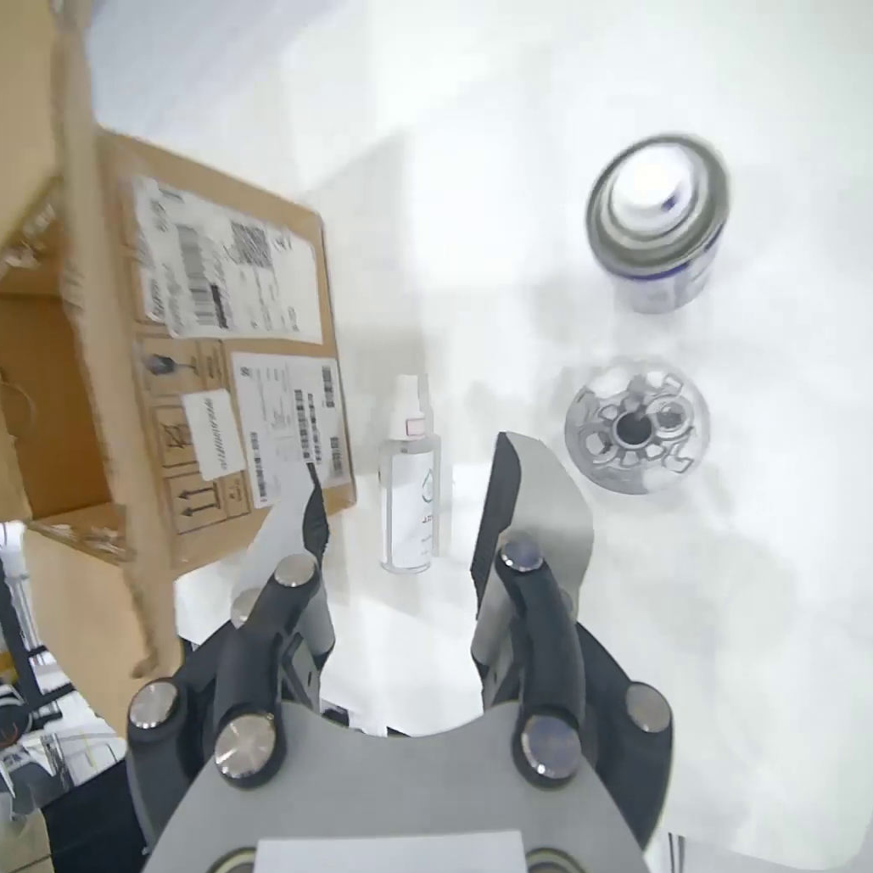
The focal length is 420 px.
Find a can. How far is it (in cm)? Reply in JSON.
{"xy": [657, 206], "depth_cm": 11.8}
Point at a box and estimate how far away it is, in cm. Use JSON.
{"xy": [126, 374], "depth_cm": 19.9}
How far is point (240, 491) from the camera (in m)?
0.257
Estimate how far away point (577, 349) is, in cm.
24.8
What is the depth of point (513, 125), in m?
0.243
